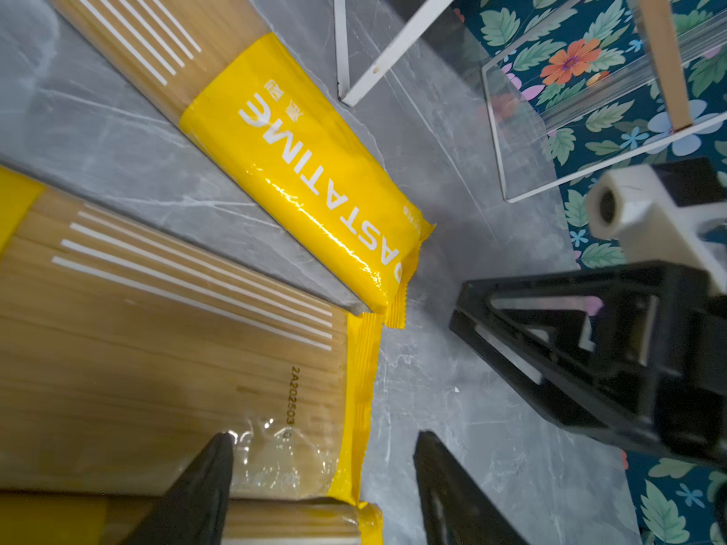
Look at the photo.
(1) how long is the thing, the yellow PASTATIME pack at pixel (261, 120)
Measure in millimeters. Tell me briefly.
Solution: Lengthwise, the yellow PASTATIME pack at pixel (261, 120) comes in at around 149mm.
